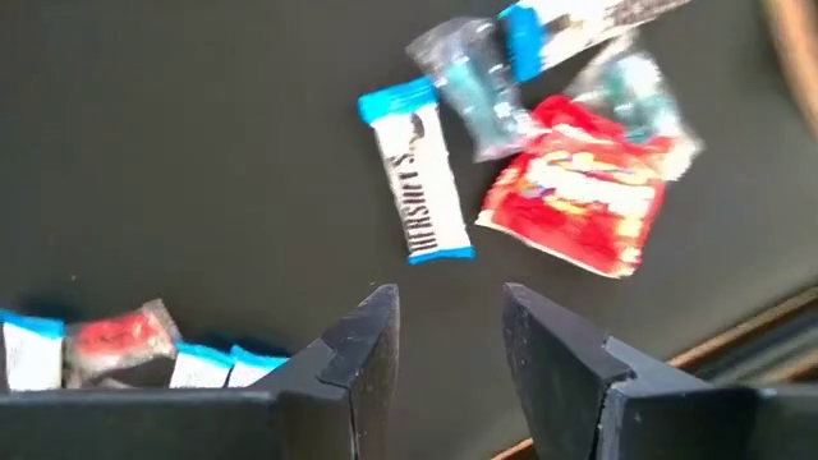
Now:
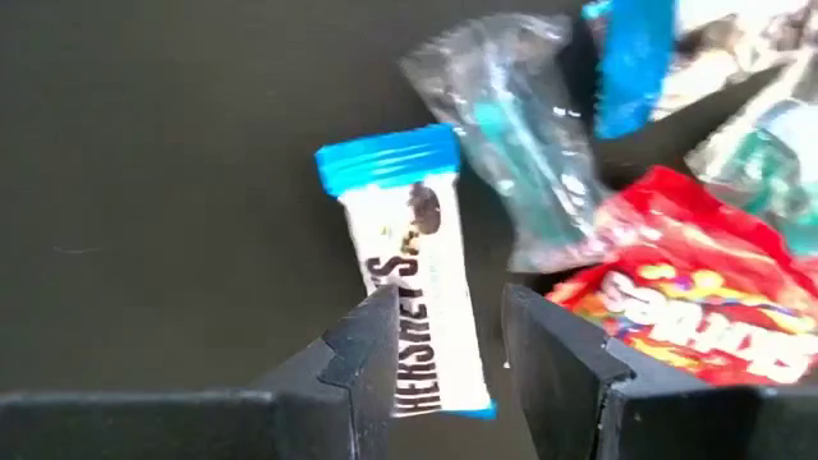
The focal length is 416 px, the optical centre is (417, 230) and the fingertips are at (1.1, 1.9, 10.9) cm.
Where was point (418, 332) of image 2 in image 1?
[417, 197]
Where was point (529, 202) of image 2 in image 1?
[481, 119]
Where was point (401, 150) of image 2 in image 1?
[406, 93]
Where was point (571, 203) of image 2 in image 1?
[505, 118]
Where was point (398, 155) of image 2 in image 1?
[404, 96]
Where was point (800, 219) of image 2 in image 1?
[636, 120]
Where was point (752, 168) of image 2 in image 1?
[604, 92]
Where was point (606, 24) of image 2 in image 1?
[510, 20]
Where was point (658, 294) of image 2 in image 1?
[558, 169]
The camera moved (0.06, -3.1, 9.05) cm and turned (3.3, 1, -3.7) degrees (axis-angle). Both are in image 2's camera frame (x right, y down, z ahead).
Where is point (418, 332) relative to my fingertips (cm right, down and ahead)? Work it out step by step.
In image 1: (417, 197)
Lens distortion: small
Without the rotation = (417, 197) rotated by (-3.3, -1, 3.7) degrees = (411, 221)
Disparity in y = 221 - 332 = -111 px
Pixels from centre = 221 - 230 = -9 px
Depth = (focal length * move down - pixels from centre * move ahead) / disparity = (416 * (-3.1) - (-9) * 9.05) / (-111) = (-1289.6 - (-81.45)) / (-111) = -1208.15 / (-111) = 10.9 cm
Right of the camera = (x - centre x) * depth / focal length = (418 - 417) * 10.9 / 416 = 0.0 cm
Down from the camera = (y - centre y) * depth / focal length = (332 - 230) * 10.9 / 416 = 2.7 cm
From the fingertips = (right, down, depth) - fingertips = (0.0, 2.7, 10.9) - (1.1, 1.9, 10.9) = (-1.1, 0.8, 0.0) cm
Would the fingertips close on that exact spot? yes
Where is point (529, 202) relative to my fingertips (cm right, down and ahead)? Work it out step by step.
In image 1: (481, 119)
Lens distortion: small
Without the rotation = (481, 119) rotated by (-3.3, -1, 3.7) degrees = (479, 149)
Disparity in y = 149 - 202 = -53 px
Pixels from centre = 149 - 230 = -81 px
Depth = (focal length * move down - pixels from centre * move ahead) / disparity = (416 * (-3.1) - (-81) * 9.05) / (-53) = (-1289.6 - (-733.05)) / (-53) = -556.55 / (-53) = 10.5 cm
Right of the camera = (x - centre x) * depth / focal length = (529 - 417) * 10.5 / 416 = 2.8 cm
Down from the camera = (y - centre y) * depth / focal length = (202 - 230) * 10.5 / 416 = -0.7 cm
From the fingertips = (right, down, depth) - fingertips = (2.8, -0.7, 10.5) - (1.1, 1.9, 10.9) = (1.7, -2.6, -0.4) cm
Would the fingertips close on that exact spot? no
